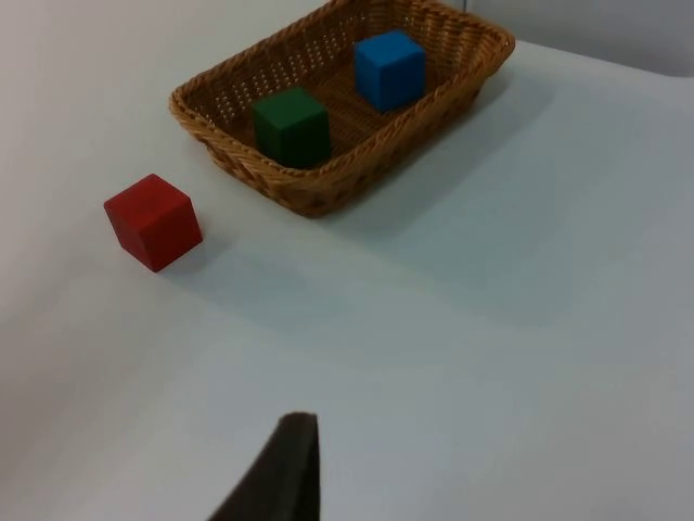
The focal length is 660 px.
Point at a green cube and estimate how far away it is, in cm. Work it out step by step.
Pixel: (291, 127)
Edges: (254, 136), (329, 122)
Size in the image = √((329 − 254)² + (136 − 122)²) = 76 px
Real size ≈ 6.9 cm
Distance = focal length × real size / size in the image = 660 × 6.9 / 76 = 59.9 cm
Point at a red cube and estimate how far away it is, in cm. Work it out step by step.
Pixel: (153, 223)
Edges: (132, 184), (177, 257)
Size in the image = √((177 − 132)² + (257 − 184)²) = 86 px
Real size ≈ 6.7 cm
Distance = focal length × real size / size in the image = 660 × 6.7 / 86 = 51.4 cm
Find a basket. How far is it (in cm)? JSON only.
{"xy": [316, 194], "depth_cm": 52.9}
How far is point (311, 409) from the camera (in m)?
0.44
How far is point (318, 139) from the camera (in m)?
0.58
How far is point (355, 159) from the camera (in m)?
0.51
